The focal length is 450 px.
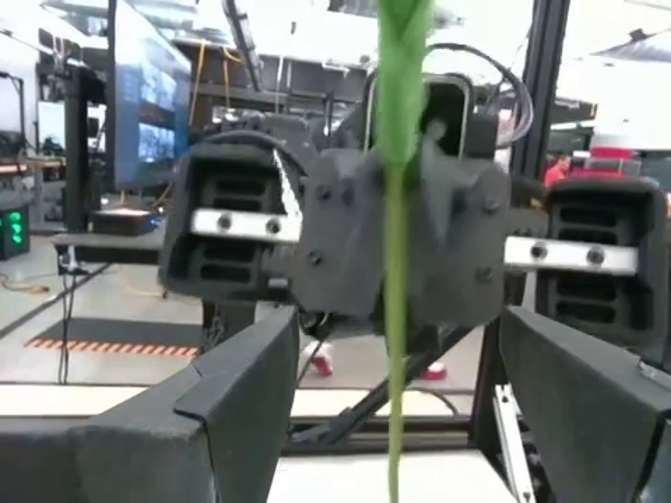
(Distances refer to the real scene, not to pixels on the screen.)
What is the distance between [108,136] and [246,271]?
3.371ft

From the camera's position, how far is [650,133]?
4.676m

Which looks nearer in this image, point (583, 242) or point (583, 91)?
point (583, 242)

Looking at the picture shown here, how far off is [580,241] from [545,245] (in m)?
0.018

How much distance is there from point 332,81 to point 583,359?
16.619 feet

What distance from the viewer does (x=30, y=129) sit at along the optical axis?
195.59 inches

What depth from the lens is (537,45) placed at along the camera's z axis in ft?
1.793

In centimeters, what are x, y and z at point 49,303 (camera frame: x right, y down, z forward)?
(-220.9, 40.7, 359.5)

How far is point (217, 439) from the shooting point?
0.062 m

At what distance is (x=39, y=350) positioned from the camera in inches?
110.69

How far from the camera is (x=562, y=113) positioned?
484.2cm

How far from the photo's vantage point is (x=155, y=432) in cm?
5.4

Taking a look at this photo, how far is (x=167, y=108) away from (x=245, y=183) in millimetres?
1379

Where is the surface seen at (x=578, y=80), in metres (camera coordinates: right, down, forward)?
(2.623, -1.852, 4.750)

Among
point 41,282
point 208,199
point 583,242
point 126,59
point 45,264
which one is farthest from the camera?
point 45,264

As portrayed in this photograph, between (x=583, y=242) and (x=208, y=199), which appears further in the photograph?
(x=208, y=199)

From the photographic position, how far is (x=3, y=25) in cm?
466.1
